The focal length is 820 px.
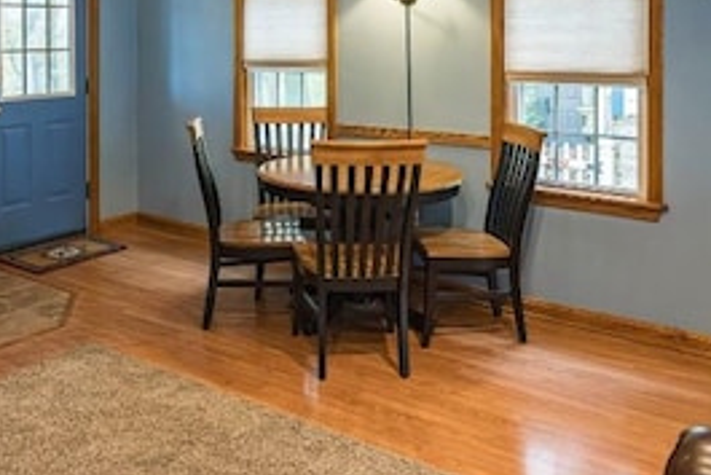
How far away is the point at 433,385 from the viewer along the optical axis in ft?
11.4

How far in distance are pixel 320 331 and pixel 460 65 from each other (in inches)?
68.4

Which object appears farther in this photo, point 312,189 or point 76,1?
point 76,1

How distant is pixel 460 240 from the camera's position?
13.2 ft

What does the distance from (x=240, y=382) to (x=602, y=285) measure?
72.6 inches

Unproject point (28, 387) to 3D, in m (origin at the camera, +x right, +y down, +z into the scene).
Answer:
(-1.30, 0.59, 3.22)

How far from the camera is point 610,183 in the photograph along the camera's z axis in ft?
13.6

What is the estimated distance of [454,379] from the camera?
3546 millimetres

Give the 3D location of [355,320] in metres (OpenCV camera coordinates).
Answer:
(-0.02, 0.39, 4.17)

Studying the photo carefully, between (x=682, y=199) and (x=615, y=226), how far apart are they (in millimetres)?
322

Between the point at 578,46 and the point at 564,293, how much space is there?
1214 millimetres

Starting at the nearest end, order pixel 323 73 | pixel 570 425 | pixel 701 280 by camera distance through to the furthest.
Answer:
pixel 570 425
pixel 701 280
pixel 323 73

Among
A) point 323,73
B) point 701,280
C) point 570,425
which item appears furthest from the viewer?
point 323,73

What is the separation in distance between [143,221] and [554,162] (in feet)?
10.1

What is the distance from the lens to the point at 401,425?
3.12 metres

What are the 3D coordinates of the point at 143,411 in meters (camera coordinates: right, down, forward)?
(-0.80, 0.63, 3.08)

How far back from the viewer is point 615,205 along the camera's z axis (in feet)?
13.3

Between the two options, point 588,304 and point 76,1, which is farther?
point 76,1

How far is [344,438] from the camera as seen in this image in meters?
2.97

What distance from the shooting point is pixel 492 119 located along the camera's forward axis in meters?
4.33

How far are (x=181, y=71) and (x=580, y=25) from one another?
2.80 meters

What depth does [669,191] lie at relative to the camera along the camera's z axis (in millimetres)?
3939

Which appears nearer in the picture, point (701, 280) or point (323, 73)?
point (701, 280)
